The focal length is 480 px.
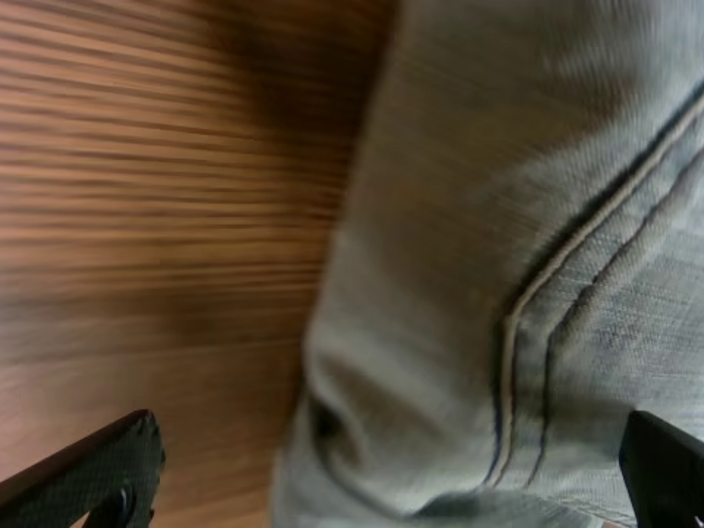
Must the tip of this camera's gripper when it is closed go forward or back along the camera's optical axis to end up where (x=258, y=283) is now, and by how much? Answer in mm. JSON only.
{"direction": "forward", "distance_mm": 21}

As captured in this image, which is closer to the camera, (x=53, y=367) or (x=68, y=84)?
(x=68, y=84)

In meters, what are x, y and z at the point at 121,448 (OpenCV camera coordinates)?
(-0.040, 0.032, 0.086)

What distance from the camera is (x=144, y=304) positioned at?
0.106 m

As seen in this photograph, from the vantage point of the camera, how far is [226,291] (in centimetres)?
11.3

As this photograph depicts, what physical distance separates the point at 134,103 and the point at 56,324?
48 millimetres

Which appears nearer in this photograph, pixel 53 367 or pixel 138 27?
pixel 138 27

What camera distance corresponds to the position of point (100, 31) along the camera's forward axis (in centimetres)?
7.8

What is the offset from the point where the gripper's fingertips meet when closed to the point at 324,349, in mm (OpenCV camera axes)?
(-15, -12, 30)

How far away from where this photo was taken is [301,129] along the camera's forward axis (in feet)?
0.327

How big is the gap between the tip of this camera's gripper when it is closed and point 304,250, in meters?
0.047

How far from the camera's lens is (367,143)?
10.6 cm

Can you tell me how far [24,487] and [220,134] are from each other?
6.4 centimetres

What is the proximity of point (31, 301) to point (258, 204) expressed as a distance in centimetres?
4.7

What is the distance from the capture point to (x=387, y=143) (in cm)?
10.5

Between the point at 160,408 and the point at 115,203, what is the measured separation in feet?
0.187

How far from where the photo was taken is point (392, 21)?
0.095 metres

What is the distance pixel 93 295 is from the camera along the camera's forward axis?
10.1cm

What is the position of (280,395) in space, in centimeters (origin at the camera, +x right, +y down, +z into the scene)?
(-2.0, 3.8, 13.9)

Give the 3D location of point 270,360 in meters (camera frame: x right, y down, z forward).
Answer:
(-0.021, 0.026, 0.130)

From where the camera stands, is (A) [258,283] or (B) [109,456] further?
(A) [258,283]

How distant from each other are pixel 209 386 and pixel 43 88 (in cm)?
7.7

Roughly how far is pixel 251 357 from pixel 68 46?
0.078 meters

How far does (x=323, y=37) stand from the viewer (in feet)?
0.300

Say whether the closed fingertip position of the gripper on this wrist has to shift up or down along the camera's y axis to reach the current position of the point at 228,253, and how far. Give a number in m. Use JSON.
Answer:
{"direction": "up", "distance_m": 0.036}
